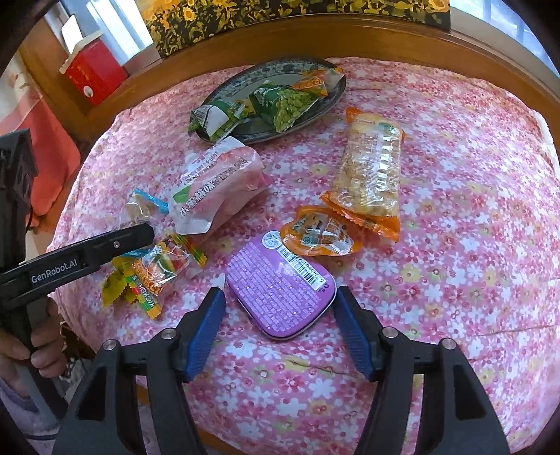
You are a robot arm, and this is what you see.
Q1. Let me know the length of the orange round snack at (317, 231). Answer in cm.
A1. 4.7 centimeters.

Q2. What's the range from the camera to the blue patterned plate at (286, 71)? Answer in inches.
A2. 8.9 inches.

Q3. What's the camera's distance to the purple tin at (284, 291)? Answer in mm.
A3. 108 millimeters.

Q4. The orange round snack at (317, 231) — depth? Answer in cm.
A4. 11.9 centimeters.

